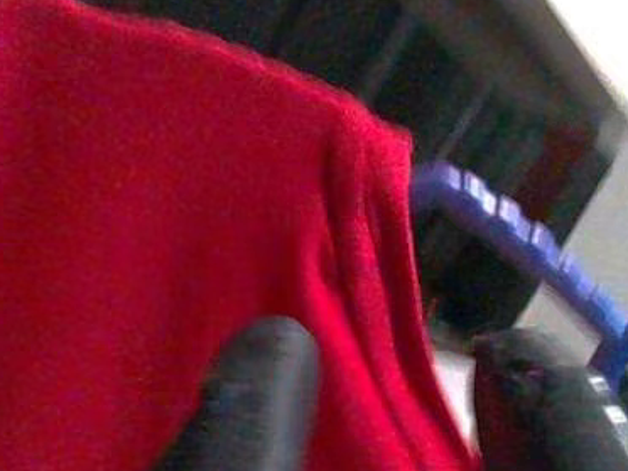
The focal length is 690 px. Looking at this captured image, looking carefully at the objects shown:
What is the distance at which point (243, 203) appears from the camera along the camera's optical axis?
6.16 inches

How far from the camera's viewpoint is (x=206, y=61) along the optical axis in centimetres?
16.1

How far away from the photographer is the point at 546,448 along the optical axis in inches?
2.62

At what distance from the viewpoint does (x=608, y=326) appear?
15.2 cm

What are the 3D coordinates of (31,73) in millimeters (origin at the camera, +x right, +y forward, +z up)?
(-68, 171, 39)

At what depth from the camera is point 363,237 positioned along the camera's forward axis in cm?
14.5

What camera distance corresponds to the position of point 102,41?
6.56 inches

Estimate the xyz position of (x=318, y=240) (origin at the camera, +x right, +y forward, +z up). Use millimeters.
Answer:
(1, 148, -1)

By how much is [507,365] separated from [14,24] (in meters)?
0.146

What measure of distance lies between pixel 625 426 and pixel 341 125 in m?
0.096

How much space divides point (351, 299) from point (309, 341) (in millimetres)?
49

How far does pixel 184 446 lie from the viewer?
0.066m

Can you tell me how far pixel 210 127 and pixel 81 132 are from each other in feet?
0.105

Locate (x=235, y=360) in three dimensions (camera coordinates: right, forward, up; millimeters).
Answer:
(-10, 84, -15)

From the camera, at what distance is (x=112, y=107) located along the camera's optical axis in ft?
0.545

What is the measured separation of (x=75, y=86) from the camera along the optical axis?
0.168 m
